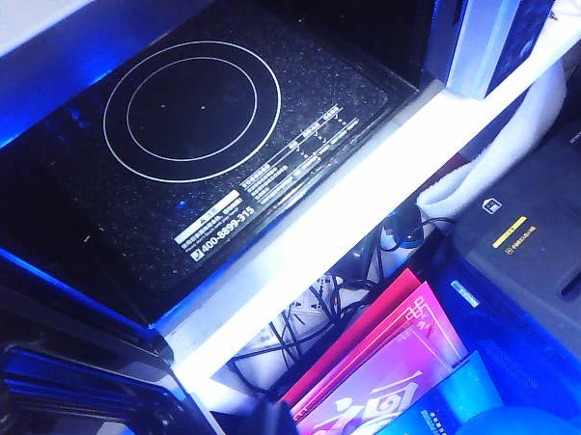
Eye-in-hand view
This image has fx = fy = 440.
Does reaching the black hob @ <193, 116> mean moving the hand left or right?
left

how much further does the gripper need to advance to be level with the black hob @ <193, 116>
approx. 327 mm

